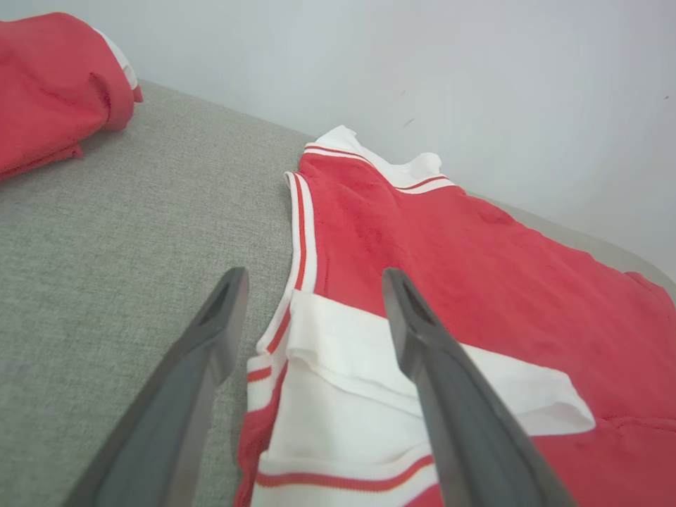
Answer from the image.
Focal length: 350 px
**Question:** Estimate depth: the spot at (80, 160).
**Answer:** Approximately 18.1cm

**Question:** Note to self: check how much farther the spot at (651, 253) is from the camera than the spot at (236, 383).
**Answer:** Approximately 72.0cm

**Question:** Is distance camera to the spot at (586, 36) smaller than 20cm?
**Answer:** No

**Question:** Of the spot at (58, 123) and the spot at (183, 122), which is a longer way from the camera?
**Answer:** The spot at (183, 122)

